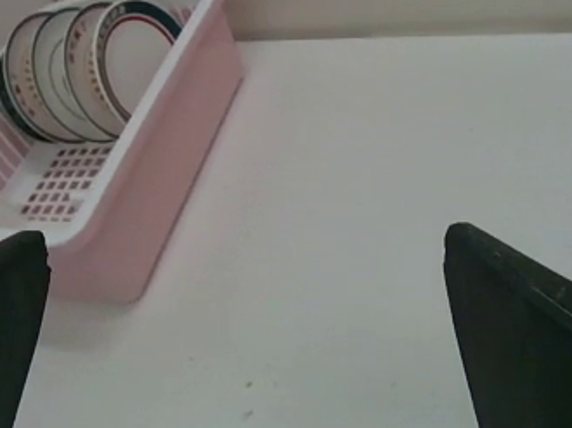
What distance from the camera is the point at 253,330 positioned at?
0.657 meters

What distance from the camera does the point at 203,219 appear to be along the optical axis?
775 millimetres

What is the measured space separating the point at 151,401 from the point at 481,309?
565 mm

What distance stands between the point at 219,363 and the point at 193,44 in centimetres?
35.0

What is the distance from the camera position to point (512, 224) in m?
0.636

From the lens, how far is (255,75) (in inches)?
36.16

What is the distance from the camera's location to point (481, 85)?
76.4 centimetres

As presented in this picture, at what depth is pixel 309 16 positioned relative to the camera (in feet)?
2.996

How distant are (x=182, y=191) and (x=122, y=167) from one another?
5.65 inches

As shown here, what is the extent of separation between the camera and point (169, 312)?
2.312ft

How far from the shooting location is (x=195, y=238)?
2.491 ft

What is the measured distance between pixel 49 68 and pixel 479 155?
0.503 metres

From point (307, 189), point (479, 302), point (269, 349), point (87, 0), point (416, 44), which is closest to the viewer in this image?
point (479, 302)

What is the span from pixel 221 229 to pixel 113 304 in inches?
5.45

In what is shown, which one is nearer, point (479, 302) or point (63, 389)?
point (479, 302)

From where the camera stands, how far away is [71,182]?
873 mm

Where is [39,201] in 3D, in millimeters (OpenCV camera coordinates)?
(-316, -16, 869)

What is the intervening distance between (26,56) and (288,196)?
372mm

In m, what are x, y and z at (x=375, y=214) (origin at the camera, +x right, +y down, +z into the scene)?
(0.090, -0.001, 0.698)

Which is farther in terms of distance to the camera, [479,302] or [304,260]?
[304,260]

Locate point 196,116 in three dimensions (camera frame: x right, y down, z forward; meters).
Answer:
(-0.105, -0.114, 0.798)

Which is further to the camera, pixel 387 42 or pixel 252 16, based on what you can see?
pixel 252 16

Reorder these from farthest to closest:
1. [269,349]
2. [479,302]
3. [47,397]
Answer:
[47,397] → [269,349] → [479,302]
